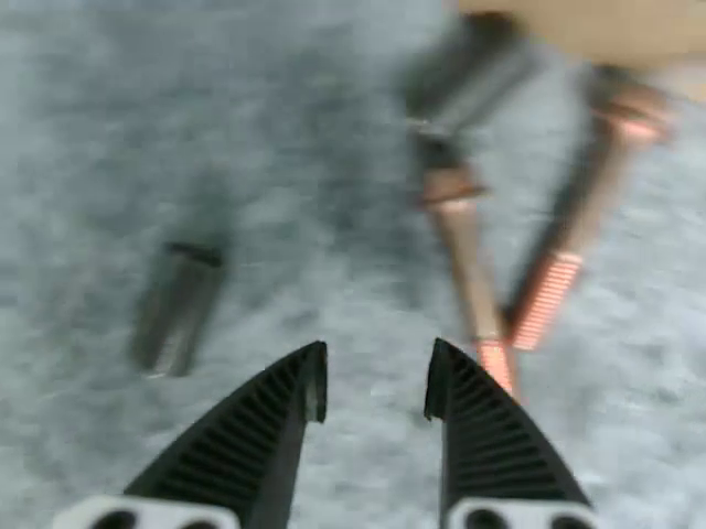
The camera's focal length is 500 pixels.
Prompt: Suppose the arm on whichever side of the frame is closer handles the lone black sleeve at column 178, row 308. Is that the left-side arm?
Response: Yes

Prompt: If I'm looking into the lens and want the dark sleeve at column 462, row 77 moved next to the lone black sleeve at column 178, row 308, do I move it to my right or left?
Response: Right

